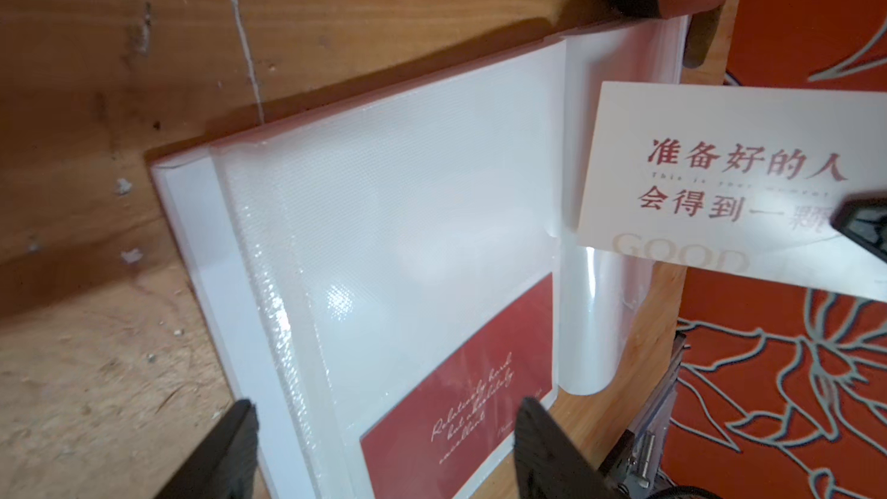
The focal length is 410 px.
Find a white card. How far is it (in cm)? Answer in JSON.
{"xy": [721, 170], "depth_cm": 20.5}
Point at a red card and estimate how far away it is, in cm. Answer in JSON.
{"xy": [436, 436], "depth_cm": 20.7}
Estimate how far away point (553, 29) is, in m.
0.215
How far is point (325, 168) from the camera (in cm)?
13.2
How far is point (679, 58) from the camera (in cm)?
32.7
